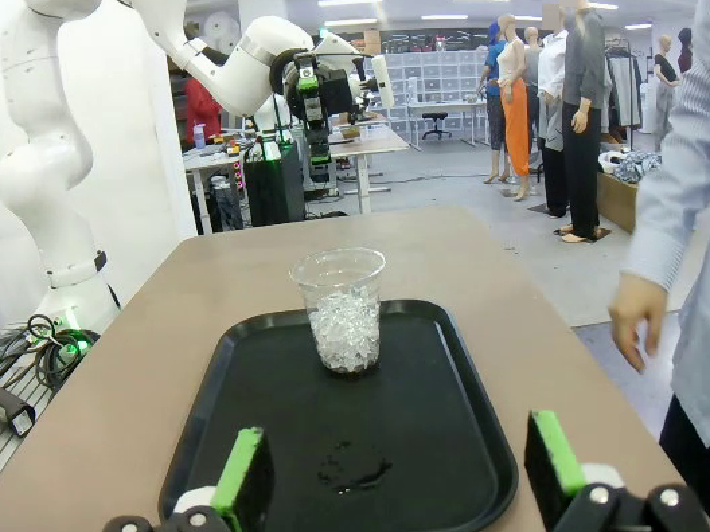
* **farthest of the black tray at (297, 466) and point (432, 288):** point (432, 288)
* **iced cup pixel:** (343, 312)
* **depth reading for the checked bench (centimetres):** no checked bench visible
* **point (564, 306) depth (centimetres):** 240.0
